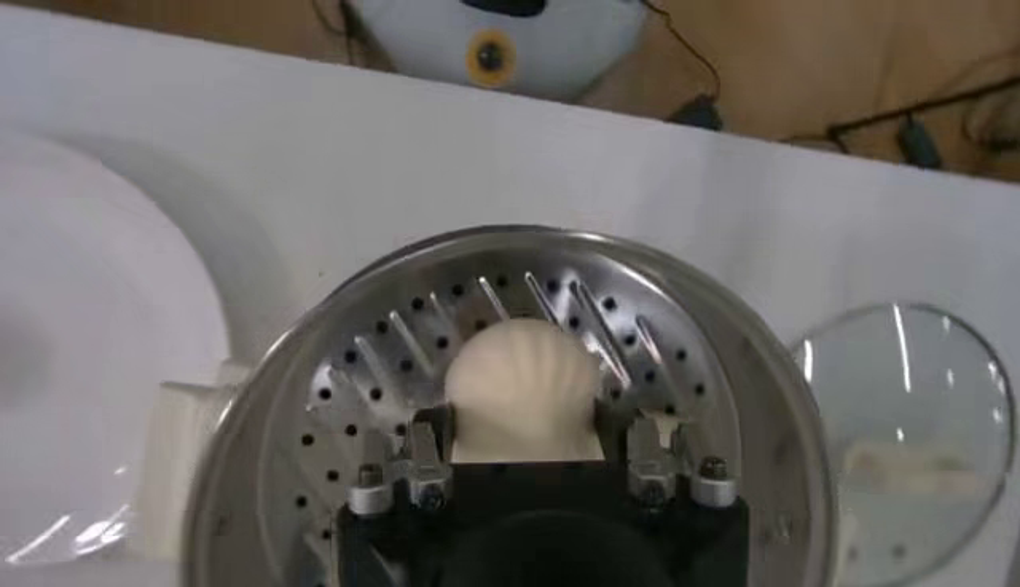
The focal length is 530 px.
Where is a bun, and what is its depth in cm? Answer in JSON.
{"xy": [525, 375], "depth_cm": 23.6}
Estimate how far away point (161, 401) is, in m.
0.23
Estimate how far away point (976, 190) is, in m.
0.49
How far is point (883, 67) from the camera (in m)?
1.29
